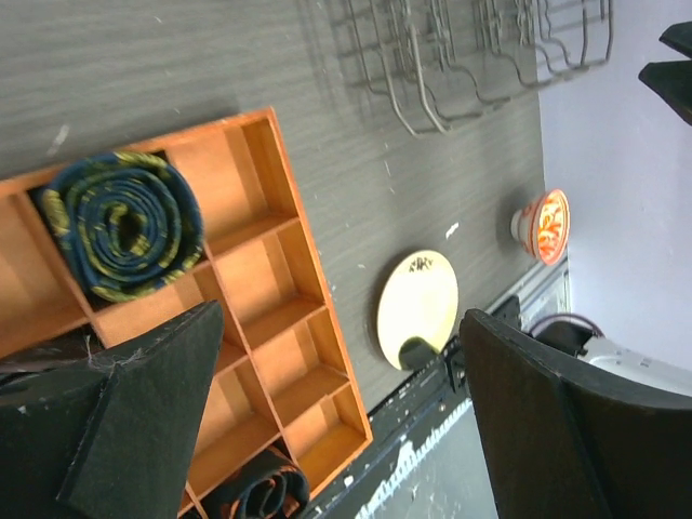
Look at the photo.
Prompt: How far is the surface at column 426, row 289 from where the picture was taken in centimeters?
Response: 54.7 cm

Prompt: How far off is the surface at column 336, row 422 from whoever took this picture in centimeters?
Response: 47.1 cm

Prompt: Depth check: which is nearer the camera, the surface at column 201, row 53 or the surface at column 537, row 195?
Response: the surface at column 201, row 53

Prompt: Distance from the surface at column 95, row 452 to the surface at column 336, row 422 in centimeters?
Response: 42.4 cm

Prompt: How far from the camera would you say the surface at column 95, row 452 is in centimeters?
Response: 7.4 cm

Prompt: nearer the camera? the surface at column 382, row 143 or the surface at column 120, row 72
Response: the surface at column 120, row 72

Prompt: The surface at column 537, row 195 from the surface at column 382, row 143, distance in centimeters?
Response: 39.0 cm

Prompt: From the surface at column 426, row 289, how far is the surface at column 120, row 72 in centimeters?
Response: 40.2 cm

